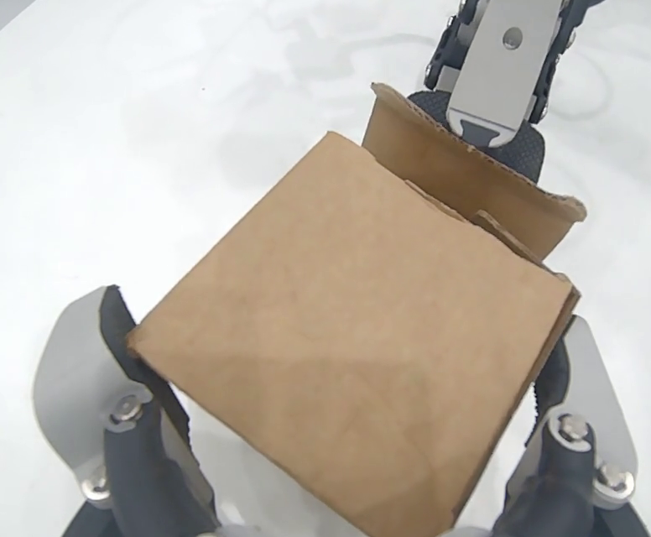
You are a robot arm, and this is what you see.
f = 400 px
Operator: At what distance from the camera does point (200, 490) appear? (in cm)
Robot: 7.7 centimetres
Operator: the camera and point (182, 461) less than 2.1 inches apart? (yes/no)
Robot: no
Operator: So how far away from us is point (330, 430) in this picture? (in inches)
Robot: 3.2 inches
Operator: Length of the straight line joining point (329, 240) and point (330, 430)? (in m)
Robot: 0.046 metres
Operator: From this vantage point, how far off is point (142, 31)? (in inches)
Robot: 10.0 inches
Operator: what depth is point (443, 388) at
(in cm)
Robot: 8.8 centimetres
